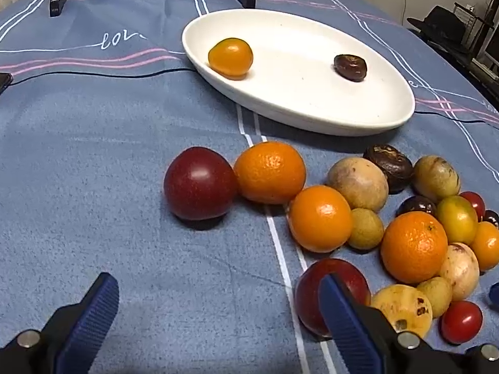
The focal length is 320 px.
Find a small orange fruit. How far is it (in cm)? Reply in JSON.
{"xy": [230, 57], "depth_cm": 27.4}
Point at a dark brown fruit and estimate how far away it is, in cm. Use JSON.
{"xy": [350, 67], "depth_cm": 32.2}
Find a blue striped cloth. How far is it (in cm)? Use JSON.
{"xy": [12, 225], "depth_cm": 16.4}
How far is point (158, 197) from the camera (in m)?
0.194
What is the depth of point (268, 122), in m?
0.260
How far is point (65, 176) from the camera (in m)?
0.196
